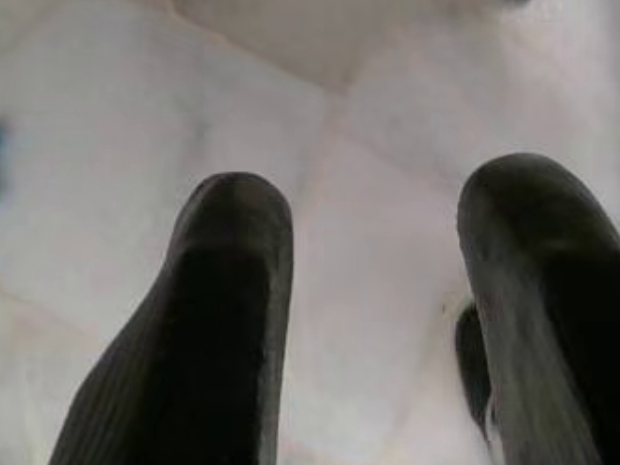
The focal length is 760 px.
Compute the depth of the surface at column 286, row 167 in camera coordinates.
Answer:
26.3 in
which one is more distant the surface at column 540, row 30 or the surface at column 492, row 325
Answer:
The surface at column 540, row 30
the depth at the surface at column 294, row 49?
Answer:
26.1 in
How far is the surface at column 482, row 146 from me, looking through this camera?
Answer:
25.6 in
